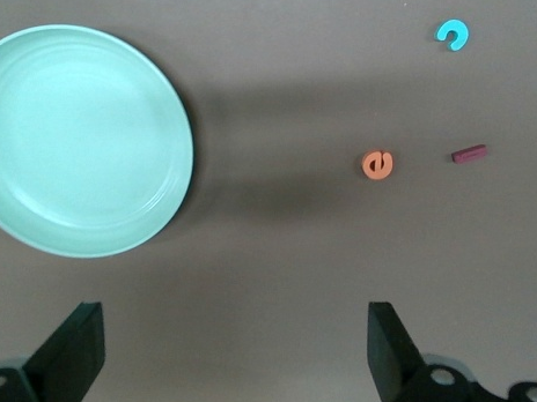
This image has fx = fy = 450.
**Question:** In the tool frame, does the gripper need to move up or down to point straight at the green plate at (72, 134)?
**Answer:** up

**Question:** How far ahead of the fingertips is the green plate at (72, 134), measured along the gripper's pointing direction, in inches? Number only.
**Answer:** 8.9

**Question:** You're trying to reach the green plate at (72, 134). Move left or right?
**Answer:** left

